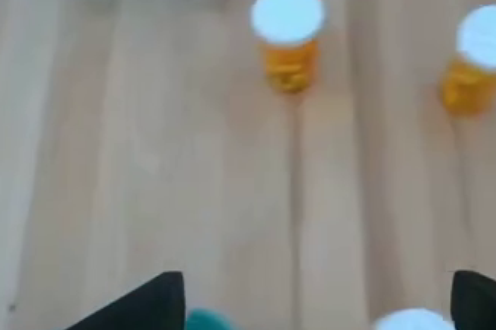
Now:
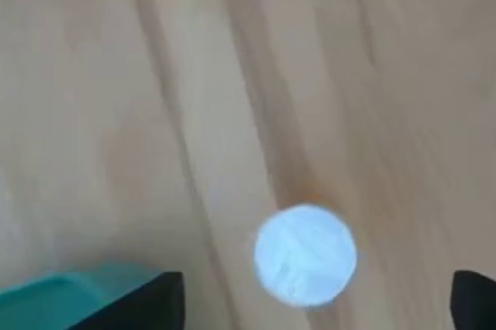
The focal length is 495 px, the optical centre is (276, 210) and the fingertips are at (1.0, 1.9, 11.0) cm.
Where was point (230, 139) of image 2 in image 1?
[338, 265]
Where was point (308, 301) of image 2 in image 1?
out of view
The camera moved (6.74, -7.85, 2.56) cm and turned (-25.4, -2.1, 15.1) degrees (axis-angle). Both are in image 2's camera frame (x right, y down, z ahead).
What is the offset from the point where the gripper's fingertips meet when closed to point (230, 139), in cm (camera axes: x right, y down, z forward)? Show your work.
Same point in image 1: (338, 265)
Lens distortion: small
With the camera's turn undone = (338, 265) rotated by (25.4, 2.1, -15.1) degrees = (343, 19)
Parallax in y = 19 - 139 = -120 px
Pixels from centre = 19 - 210 = -191 px
Depth = (focal length · move down - pixels from centre · move ahead) / parallax = (495 · (-7.85) - (-191) · 2.56) / (-120) = (-3885.75 - (-488.96)) / (-120) = -3396.79 / (-120) = 28.3 cm
Right of the camera = (x - centre x) · depth / focal length = (230 - 276) · 28.3 / 495 = -2.6 cm
Down from the camera = (y - centre y) · depth / focal length = (139 - 210) · 28.3 / 495 = -4.1 cm
Offset = (right, down, depth) - fingertips = (-2.6, -4.1, 28.3) - (1.0, 1.9, 11.0) = (-3.6, -6.0, 17.3) cm
Between the fingers? no
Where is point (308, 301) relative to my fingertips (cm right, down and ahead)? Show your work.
Same point in image 1: out of view, so can't triangulate
Estimated depth ≈ 21.8 cm
Right of the camera = (x - centre x) · depth / focal length = (308 - 276) · 21.8 / 495 = 1.4 cm
Down from the camera = (y - centre y) · depth / focal length = (301 - 210) · 21.8 / 495 = 4.0 cm
Offset = (right, down, depth) - fingertips = (1.4, 4.0, 21.8) - (1.0, 1.9, 11.0) = (0.4, 2.1, 10.8) cm
Between the fingers? no
